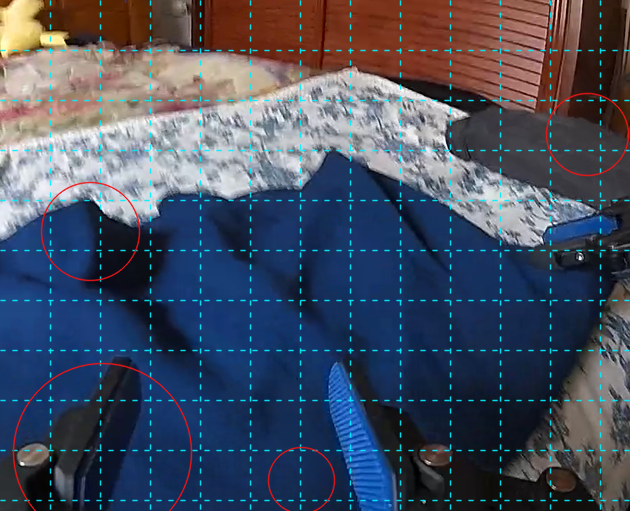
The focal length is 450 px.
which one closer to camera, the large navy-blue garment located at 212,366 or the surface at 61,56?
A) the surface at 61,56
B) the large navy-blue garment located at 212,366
B

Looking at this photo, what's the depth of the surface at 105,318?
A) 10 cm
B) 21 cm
B

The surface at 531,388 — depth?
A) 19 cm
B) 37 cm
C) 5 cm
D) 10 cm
A

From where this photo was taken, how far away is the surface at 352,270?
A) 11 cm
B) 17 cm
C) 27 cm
C

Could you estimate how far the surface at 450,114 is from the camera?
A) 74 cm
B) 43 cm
A

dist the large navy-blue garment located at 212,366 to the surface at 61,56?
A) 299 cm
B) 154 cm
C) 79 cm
B

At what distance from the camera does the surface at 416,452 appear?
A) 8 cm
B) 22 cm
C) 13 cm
A

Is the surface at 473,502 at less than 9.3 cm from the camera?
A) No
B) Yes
B

